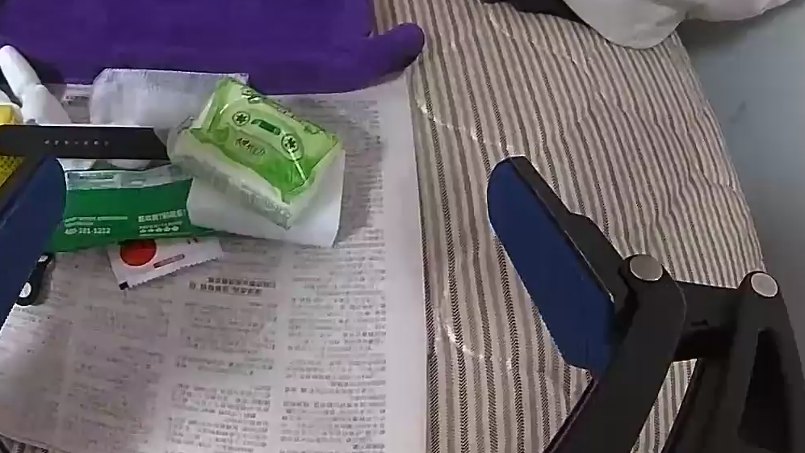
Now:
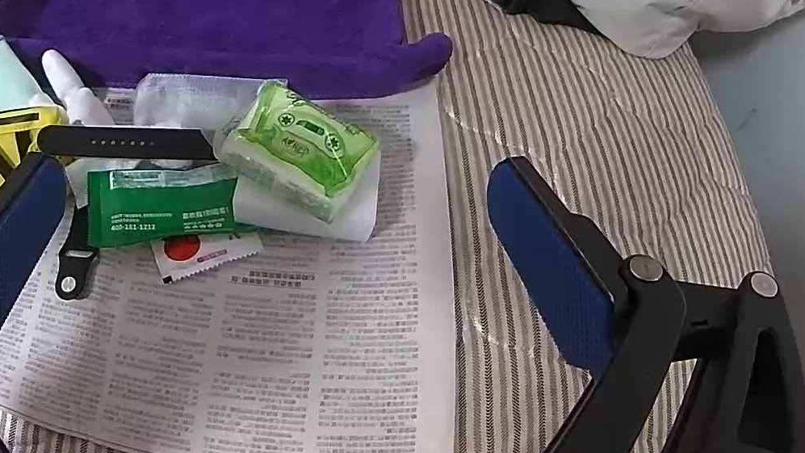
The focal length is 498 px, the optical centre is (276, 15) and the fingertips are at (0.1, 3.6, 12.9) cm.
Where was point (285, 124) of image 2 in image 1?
[239, 123]
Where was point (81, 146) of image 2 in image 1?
[34, 146]
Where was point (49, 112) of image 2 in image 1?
[3, 111]
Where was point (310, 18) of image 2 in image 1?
[276, 9]
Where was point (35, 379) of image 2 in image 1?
out of view
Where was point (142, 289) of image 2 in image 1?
[99, 295]
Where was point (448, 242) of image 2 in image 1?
[419, 247]
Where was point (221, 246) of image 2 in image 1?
[178, 251]
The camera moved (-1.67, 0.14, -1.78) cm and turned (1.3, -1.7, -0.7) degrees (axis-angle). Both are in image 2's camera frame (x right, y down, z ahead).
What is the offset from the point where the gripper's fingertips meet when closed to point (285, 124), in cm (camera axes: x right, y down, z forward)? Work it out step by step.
In image 1: (239, 123)
Lens distortion: small
Without the rotation = (239, 123) rotated by (-1.3, 1.7, 0.7) degrees = (252, 134)
Disparity in x = 252 - 285 = -33 px
Pixels from centre = 252 - 276 = -24 px
Depth = (focal length * move right - pixels from centre * move ahead) / disparity = (498 * (-1.67) - (-24) * (-1.78)) / (-33) = (-831.66 - 42.72) / (-33) = -874.38 / (-33) = 26.5 cm
Right of the camera = (x - centre x) * depth / focal length = (285 - 276) * 26.5 / 498 = 0.5 cm
Down from the camera = (y - centre y) * depth / focal length = (124 - 15) * 26.5 / 498 = 5.8 cm
Offset = (right, down, depth) - fingertips = (0.5, 5.8, 26.5) - (0.1, 3.6, 12.9) = (0.4, 2.2, 13.6) cm
Between the fingers? no
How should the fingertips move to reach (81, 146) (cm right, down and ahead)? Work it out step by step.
In image 1: (34, 146)
Lens distortion: too large to triangulate
Depth ≈ 28.7 cm
Right of the camera ≈ -12.2 cm
Down from the camera ≈ 8.2 cm
Offset = (right, down, depth) - fingertips = (-12.2, 8.2, 28.7) - (0.1, 3.6, 12.9) = (-12.3, 4.6, 15.8) cm
Between the fingers? no
